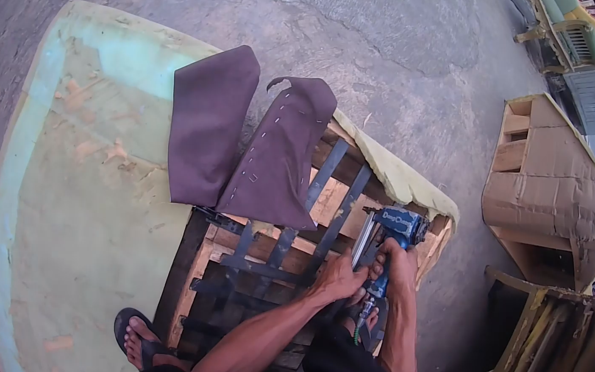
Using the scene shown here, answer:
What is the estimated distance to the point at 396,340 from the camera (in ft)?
1.154

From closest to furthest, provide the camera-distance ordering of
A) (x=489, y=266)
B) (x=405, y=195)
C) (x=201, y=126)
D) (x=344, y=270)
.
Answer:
(x=201, y=126) → (x=344, y=270) → (x=405, y=195) → (x=489, y=266)

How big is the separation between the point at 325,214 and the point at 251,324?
10.88 inches

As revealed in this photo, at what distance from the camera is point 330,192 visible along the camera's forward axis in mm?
531

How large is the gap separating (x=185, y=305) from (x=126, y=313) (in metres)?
0.140

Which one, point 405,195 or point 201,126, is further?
point 405,195

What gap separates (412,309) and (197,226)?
505 mm

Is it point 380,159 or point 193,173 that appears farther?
point 380,159

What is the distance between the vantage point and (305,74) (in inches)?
26.77

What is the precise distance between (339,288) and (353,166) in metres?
0.308

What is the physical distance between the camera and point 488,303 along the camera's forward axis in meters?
0.941

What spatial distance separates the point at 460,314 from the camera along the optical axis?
871 millimetres

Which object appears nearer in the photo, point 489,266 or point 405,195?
point 405,195

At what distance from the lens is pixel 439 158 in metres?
0.818

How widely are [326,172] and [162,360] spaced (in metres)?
0.522

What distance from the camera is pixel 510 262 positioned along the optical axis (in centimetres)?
100.6

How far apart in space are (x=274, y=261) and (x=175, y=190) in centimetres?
24.7

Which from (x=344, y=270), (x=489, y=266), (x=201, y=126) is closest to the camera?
(x=201, y=126)

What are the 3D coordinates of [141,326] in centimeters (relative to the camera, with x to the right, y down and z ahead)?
(-32.3, 27.9, 40.2)

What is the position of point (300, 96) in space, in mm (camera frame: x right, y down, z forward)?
(5, -165, 460)

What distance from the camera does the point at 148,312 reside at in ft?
1.409

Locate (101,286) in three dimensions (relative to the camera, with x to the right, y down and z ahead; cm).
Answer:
(-40.7, 19.9, 39.4)

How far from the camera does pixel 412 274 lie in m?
0.402
